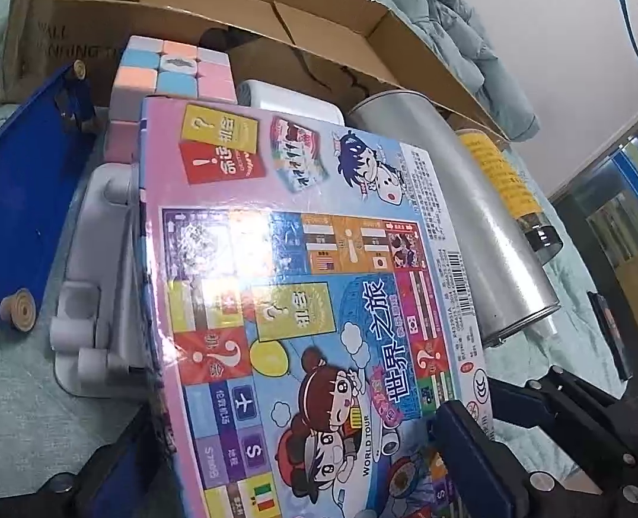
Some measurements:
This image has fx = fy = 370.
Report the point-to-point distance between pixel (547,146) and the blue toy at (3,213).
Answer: 2313 millimetres
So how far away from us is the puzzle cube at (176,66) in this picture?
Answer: 151 millimetres
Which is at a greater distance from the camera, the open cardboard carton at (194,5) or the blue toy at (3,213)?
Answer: the open cardboard carton
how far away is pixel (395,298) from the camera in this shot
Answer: 132 millimetres
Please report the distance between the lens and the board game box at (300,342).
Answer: 106 millimetres
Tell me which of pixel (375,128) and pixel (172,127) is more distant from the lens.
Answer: pixel (375,128)
